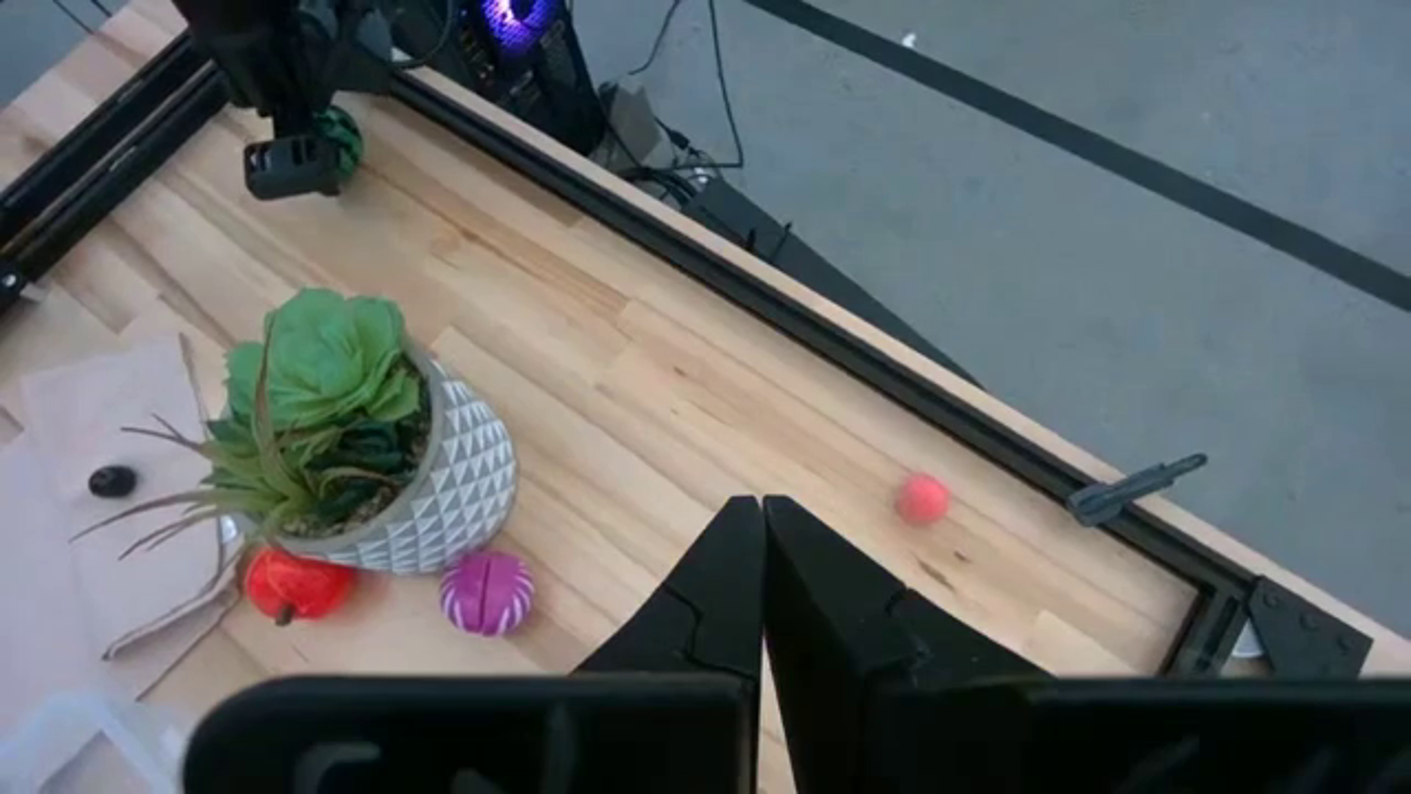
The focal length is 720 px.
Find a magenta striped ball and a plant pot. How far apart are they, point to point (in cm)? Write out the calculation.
Magenta striped ball: pixel (488, 583), depth ~ 43.1 cm
Plant pot: pixel (448, 510), depth ~ 40.5 cm
Offset in the image plane ~ 5.0 cm
Depth offset = 43.1 - 40.5 = 2.6 cm
Distance = sqrt(offset in the image plane**2 + depth offset**2) = sqrt(5.0**2 + 2.6**2) = 5.6 cm
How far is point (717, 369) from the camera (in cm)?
51.0
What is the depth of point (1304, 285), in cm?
140.7
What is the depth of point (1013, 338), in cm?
142.8
